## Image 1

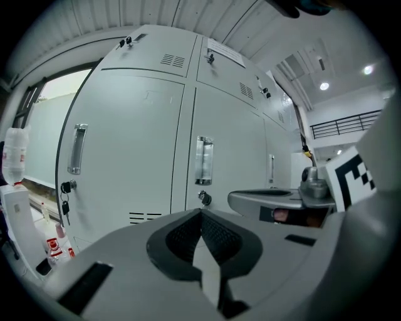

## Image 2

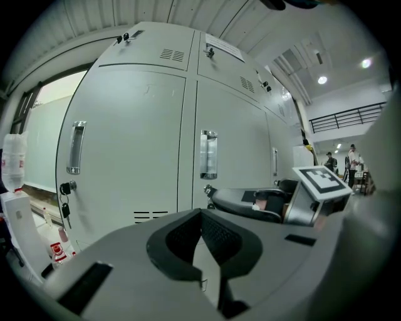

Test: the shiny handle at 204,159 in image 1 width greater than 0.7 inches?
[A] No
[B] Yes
B
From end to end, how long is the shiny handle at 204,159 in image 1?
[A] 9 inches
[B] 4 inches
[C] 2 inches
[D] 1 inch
B
